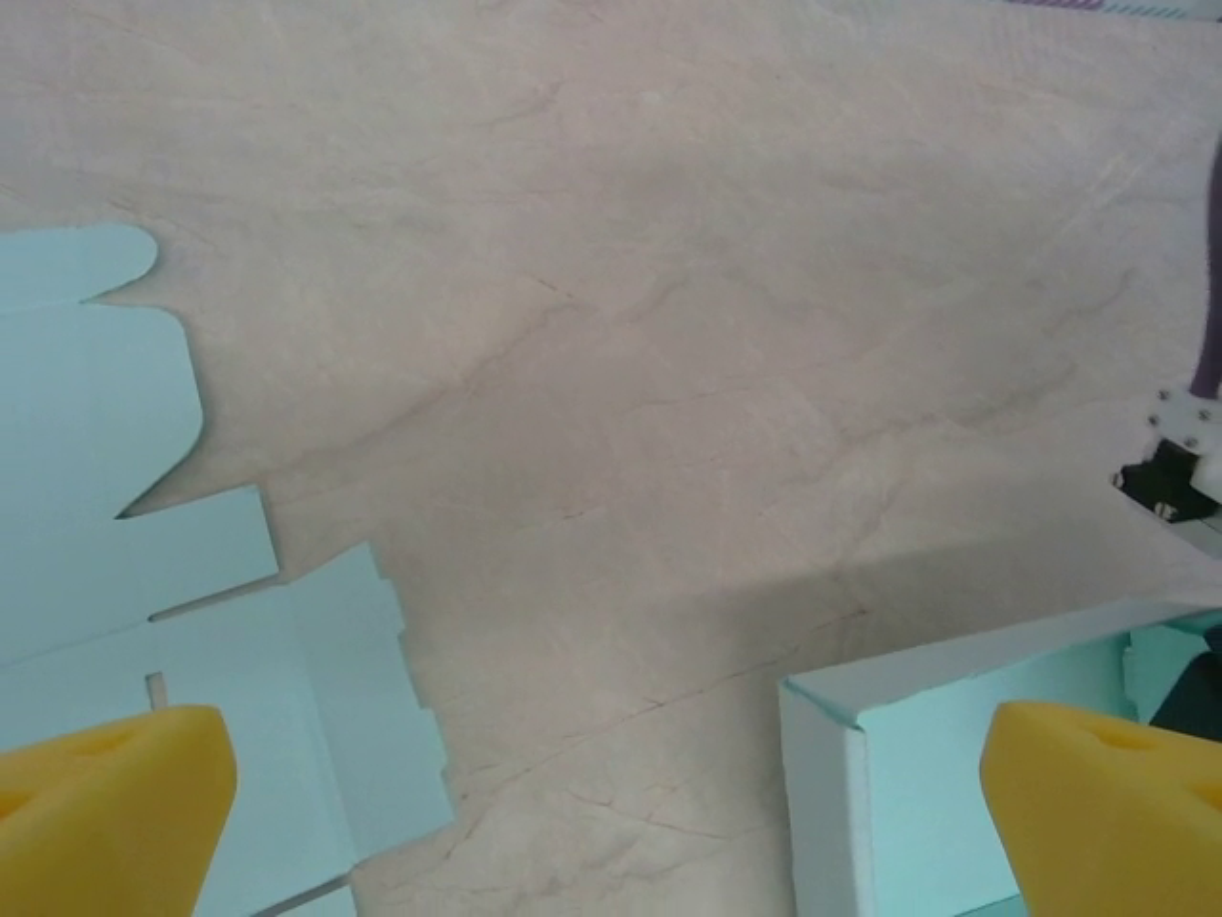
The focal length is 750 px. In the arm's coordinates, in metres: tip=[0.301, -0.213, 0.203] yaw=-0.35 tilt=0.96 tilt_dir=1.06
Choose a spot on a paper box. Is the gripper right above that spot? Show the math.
Paper box: at (927, 860)
Spot straight below the gripper: (484, 819)
Offset right in the picture ≈ 0.154 m
Offset up in the picture ≈ -0.014 m
Picture right, in the arm's axes = (cos(yaw), sin(yaw)) = (cos(-0.35), sin(-0.35)) = (0.939, -0.343)
Picture up, in the arm's axes = (-sin(yaw), cos(yaw)) = (0.343, 0.939)
Move = offset right · picture right + offset up · picture up = 0.154 · (0.939, -0.343) + (-0.014) · (0.343, 0.939) = (0.140, -0.066) m
New position = tip + move = (0.301, -0.213) + (0.140, -0.066) = (0.441, -0.279) m
Distance to move = √(0.140² + (-0.066)²) = 0.155 m
Lined up (within 0.02 m)? 0.155 ≥ 0.02, so no
